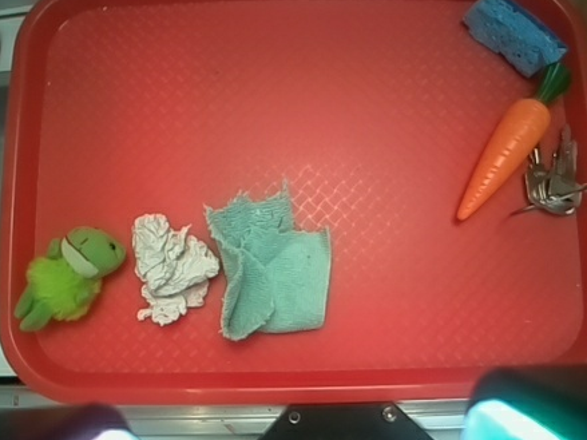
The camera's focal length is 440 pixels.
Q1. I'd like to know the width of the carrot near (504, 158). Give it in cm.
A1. about 3 centimeters

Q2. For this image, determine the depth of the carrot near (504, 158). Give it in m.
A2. about 0.29 meters

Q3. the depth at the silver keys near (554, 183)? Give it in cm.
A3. about 30 centimeters

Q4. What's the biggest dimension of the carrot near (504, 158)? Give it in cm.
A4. about 12 centimeters

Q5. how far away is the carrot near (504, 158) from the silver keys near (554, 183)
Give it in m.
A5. about 0.04 meters

